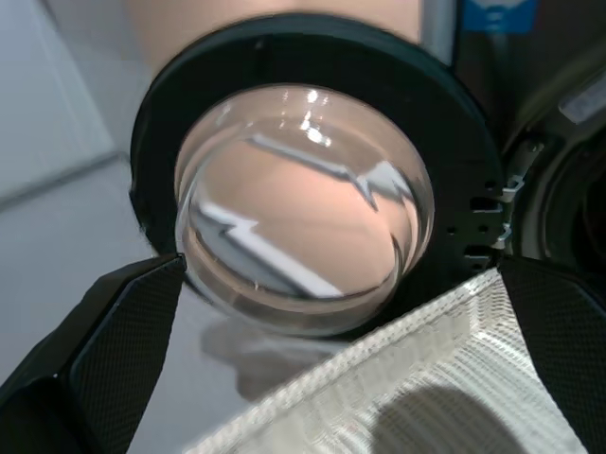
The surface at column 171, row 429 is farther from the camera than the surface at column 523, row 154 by 32.2 cm.
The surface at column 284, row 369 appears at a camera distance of 76.0 cm.
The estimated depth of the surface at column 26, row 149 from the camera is 147.1 cm.
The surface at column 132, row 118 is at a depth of 125.8 cm.
